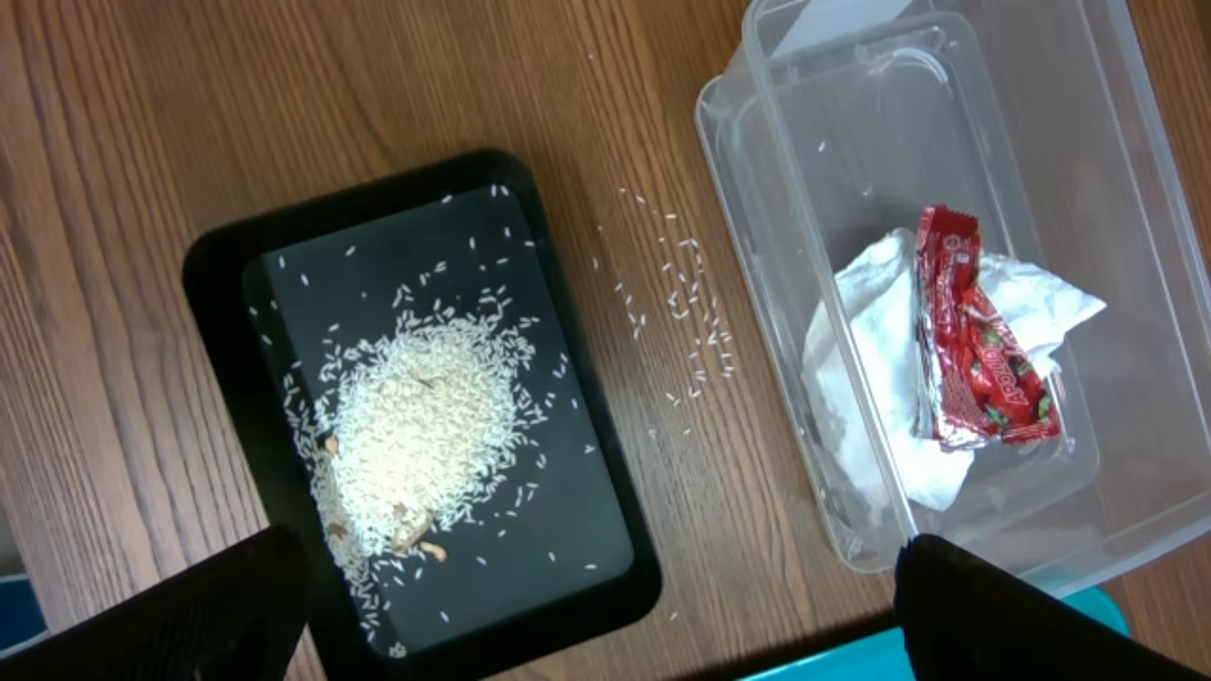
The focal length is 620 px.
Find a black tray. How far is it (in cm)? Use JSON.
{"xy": [526, 604], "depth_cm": 36.9}
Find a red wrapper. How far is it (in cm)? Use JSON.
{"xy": [986, 400], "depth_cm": 33.2}
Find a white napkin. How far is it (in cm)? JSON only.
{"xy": [1041, 303], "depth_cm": 34.4}
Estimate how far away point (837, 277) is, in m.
0.360
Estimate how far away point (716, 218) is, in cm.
37.8
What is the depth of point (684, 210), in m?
0.376
